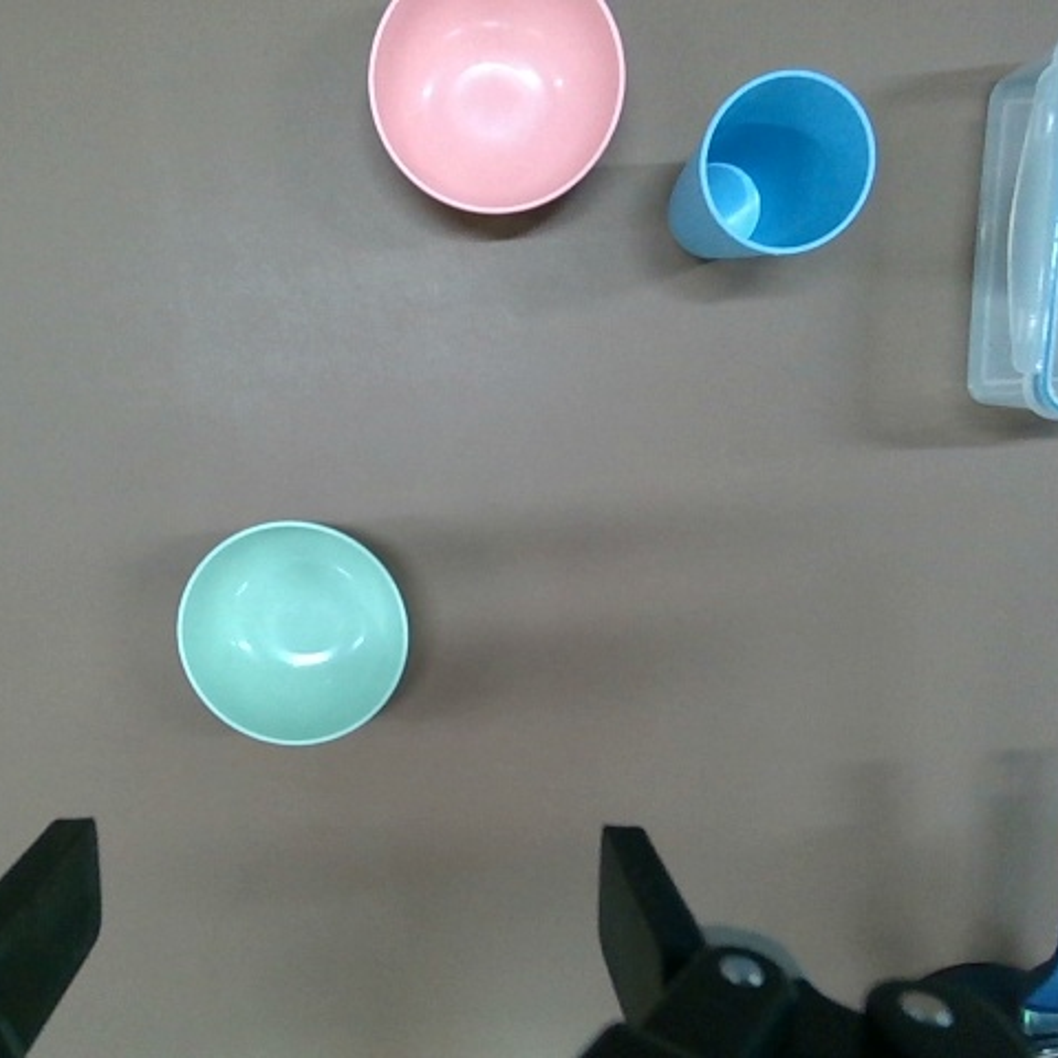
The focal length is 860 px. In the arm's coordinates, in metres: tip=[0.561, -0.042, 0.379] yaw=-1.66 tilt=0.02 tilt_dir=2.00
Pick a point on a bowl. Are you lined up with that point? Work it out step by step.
Bowl: pixel (292, 635)
Going straight down, the gripper lands at: (402, 550)
Offset right in the picture ≈ -0.071 m
Offset up in the picture ≈ -0.052 m
Picture right, in the arm's axes = (cos(yaw), sin(yaw)) = (cos(-1.66), sin(-1.66)) = (-0.089, -0.996)
Picture up, in the arm's axes = (-sin(yaw), cos(yaw)) = (0.996, -0.089)
Move = offset right × picture right + offset up × picture up = -0.071 × (-0.089, -0.996) + (-0.052) × (0.996, -0.089) = (-0.045, 0.075) m
Goal = tip + move = (0.561, -0.042) + (-0.045, 0.075) = (0.516, 0.033) m
Length of the move = √((-0.045)² + 0.075²) = 0.087 m
Lined up (within 0.02 m)? 0.087 ≥ 0.02, so no
